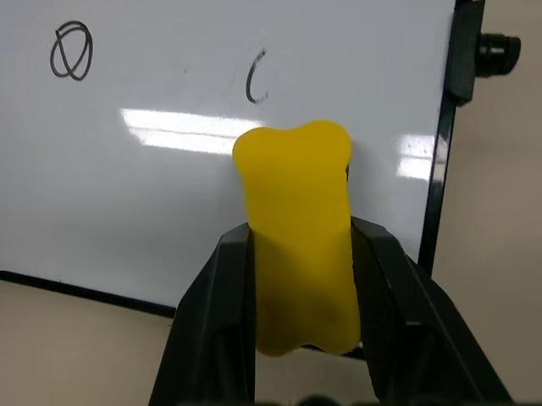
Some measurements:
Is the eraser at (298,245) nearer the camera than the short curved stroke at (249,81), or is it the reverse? the eraser
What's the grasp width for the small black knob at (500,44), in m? about 0.013 meters
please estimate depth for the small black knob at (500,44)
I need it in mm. about 104 millimeters
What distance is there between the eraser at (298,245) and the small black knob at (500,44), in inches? about 3.6 inches
